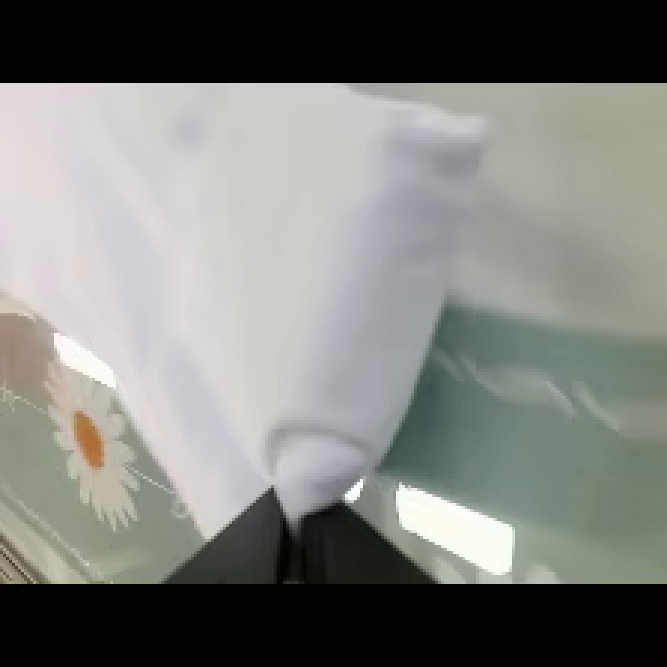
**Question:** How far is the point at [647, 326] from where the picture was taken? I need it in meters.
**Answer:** 0.161 meters.

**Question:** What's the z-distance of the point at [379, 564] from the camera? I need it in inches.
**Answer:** 5.5 inches.

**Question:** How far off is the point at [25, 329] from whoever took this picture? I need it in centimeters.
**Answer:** 49.1 centimeters.

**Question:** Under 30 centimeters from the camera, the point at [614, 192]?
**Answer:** Yes.

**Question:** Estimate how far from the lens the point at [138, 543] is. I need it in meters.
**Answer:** 0.456 meters.

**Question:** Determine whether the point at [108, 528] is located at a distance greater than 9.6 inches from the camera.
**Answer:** Yes.

